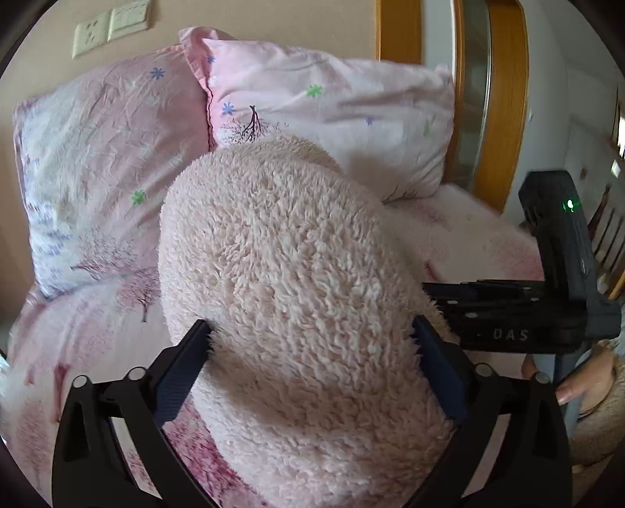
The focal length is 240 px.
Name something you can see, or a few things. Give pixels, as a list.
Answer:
- bulky pale pink fleece garment [289, 281]

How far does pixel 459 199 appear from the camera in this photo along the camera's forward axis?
59.2cm

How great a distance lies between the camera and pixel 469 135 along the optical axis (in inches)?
46.49

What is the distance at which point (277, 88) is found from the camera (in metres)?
0.277

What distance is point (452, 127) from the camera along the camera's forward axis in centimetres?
43.2

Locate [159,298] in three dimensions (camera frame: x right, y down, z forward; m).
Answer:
(-0.205, 0.060, 0.278)

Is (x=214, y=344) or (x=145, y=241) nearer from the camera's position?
(x=214, y=344)

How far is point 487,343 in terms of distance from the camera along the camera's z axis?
132 millimetres

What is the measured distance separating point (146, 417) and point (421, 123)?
50.1 centimetres

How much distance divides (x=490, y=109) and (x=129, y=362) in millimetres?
1979

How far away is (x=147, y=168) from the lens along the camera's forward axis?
0.274 m

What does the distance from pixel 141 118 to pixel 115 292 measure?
0.261m

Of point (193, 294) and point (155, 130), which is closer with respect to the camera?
point (193, 294)

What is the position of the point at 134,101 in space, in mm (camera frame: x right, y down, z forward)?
(-256, -222, 226)

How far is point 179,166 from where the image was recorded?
1.008ft

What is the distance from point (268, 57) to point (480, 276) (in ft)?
1.534

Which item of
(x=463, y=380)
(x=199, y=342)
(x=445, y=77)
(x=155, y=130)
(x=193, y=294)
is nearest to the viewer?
(x=463, y=380)

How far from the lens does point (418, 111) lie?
1.164ft
